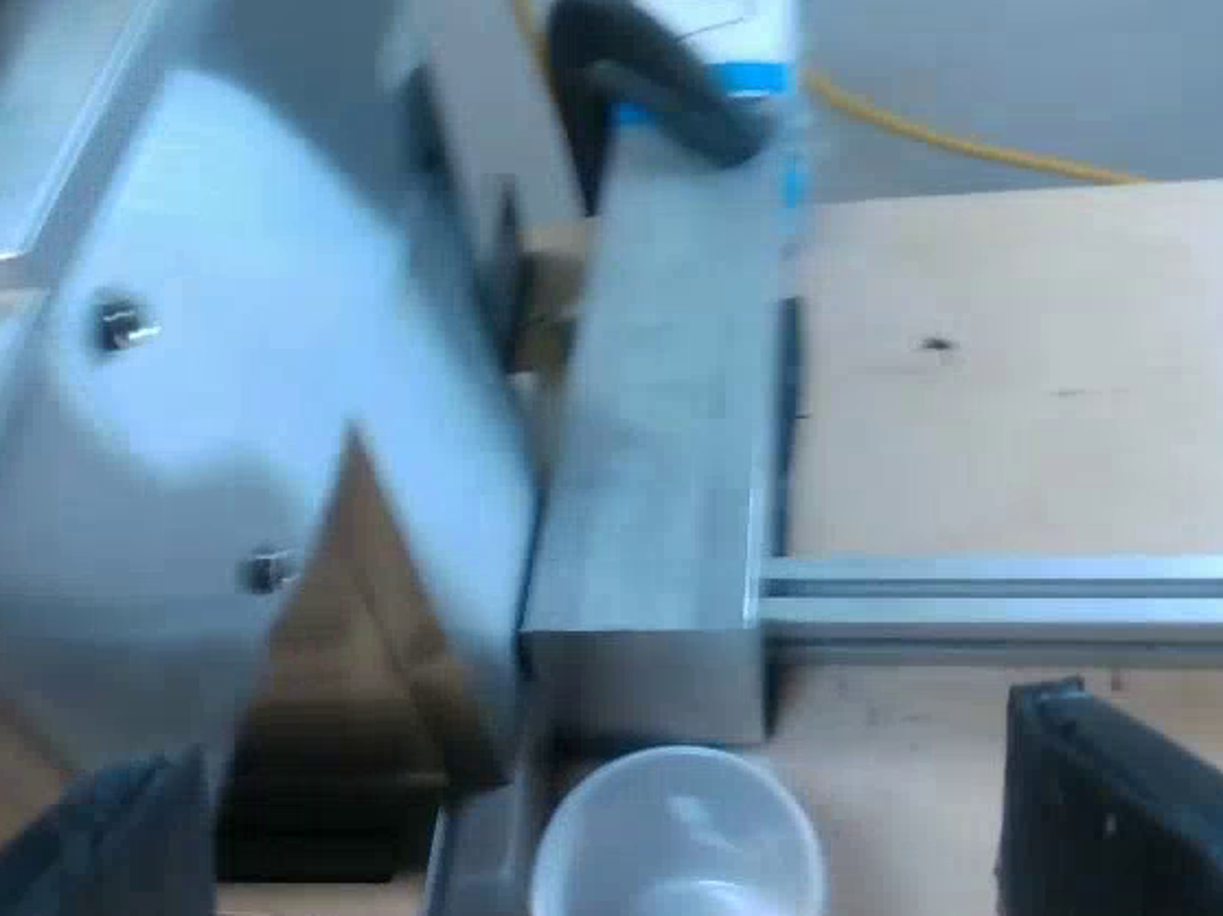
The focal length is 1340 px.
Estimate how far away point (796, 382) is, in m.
0.60
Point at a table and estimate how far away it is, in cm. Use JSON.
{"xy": [1011, 382], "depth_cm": 58.3}
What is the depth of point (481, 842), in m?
0.44
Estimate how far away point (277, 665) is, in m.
0.41
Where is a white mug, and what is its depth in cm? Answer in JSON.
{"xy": [680, 879], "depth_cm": 42.6}
